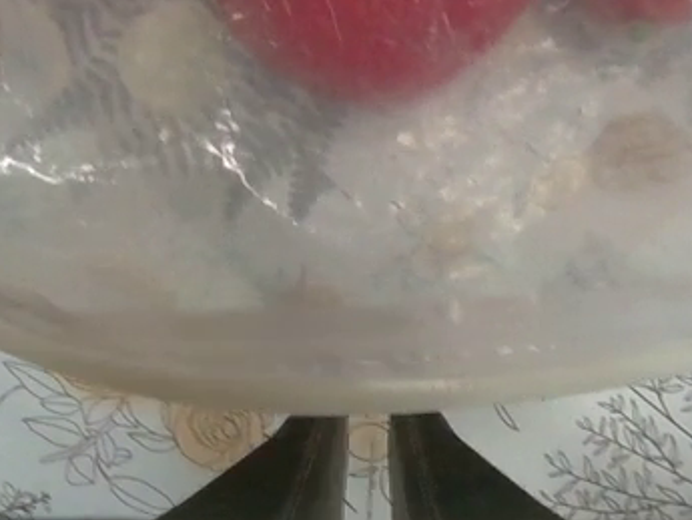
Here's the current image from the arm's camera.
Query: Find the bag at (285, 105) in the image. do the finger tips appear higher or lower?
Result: Lower.
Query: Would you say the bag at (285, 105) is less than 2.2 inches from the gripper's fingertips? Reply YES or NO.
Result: NO.
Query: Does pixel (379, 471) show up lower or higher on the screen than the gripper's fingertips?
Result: Lower.
